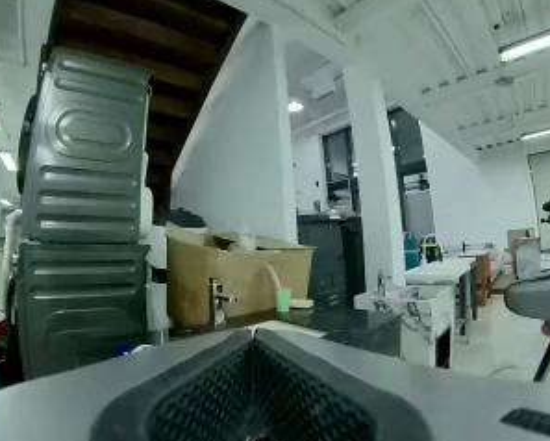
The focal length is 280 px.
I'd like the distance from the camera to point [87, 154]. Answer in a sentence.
Judging by eye, point [87, 154] is 0.96 m from the camera.
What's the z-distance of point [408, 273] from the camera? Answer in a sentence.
The estimated depth of point [408, 273] from the camera is 2.12 m.
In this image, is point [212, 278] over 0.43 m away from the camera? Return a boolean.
true
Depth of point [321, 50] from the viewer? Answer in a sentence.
Point [321, 50] has a depth from the camera of 1.98 m.
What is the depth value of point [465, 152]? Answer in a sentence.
The z-distance from the camera to point [465, 152] is 4.96 m.
